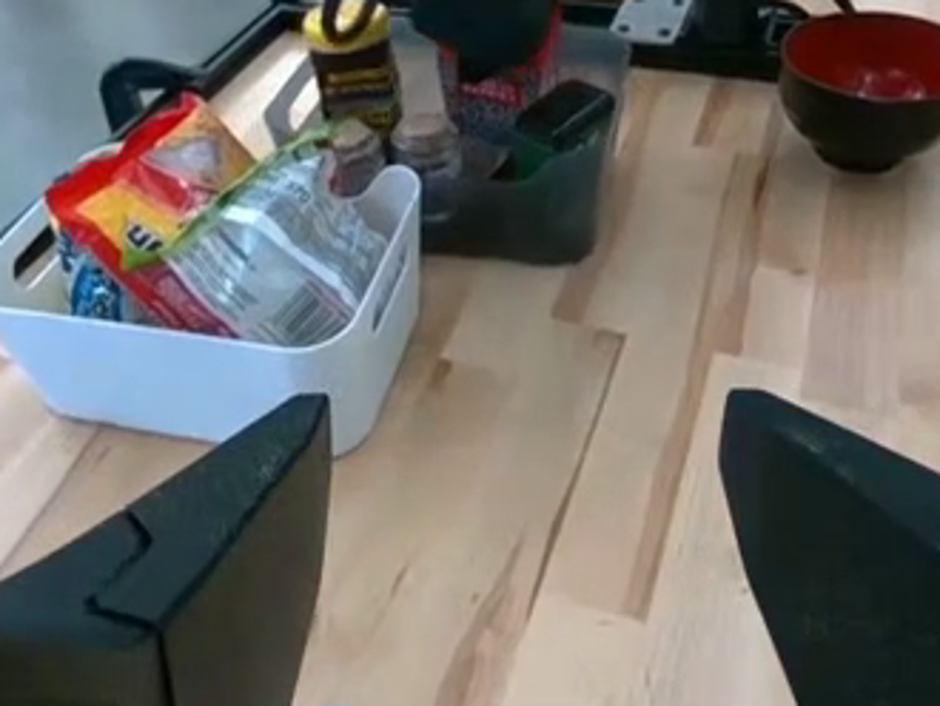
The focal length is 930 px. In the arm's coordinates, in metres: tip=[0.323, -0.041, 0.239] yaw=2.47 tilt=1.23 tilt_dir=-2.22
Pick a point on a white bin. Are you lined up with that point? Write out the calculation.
White bin: pixel (166, 382)
Where the gripper would land if it went straight down: below the image
Offset right in the image ≈ -0.152 m
Offset up in the image ≈ 0.217 m
Image right, in the arm's axes = (cos(yaw), sin(yaw)) = (cos(2.47), sin(2.47)) = (-0.783, 0.622)
Image up, in the arm's axes = (-sin(yaw), cos(yaw)) = (-0.622, -0.783)
Move = offset right × image right + offset up × image up = -0.152 × (-0.783, 0.622) + 0.217 × (-0.622, -0.783) = (-0.016, -0.264) m
Target = tip + move = (0.323, -0.041) + (-0.016, -0.264) = (0.307, -0.305) m
Length of the move = √((-0.016)² + (-0.264)²) = 0.264 m
Lined up (within 0.02 m)? 0.264 ≥ 0.02, so no
